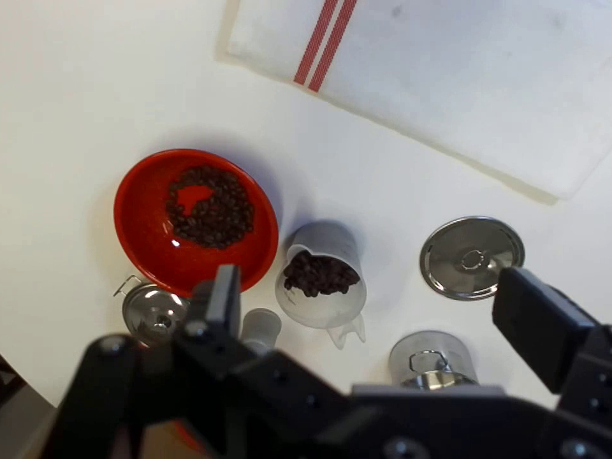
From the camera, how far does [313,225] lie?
480 millimetres

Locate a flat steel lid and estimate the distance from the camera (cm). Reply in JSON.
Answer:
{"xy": [471, 259], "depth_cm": 48.5}

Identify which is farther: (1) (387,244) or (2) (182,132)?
(1) (387,244)

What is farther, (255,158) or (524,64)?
(255,158)

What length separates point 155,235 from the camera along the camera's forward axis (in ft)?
1.59

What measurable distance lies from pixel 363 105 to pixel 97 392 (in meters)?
0.38

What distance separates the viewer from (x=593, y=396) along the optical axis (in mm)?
91

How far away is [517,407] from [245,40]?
383 mm

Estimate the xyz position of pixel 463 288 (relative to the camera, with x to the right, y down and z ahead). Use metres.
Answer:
(0.164, 0.062, 0.501)

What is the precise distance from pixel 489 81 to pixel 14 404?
1.47m

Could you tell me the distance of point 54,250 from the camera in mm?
540

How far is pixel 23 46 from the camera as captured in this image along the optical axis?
1.439ft

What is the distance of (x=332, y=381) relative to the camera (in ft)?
1.94

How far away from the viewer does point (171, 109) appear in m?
0.45

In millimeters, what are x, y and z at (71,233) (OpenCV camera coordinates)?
(-272, 4, 526)

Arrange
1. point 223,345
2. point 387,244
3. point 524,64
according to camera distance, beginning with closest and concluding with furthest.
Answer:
1. point 223,345
2. point 524,64
3. point 387,244

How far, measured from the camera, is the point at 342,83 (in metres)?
0.42

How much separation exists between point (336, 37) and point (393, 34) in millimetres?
47
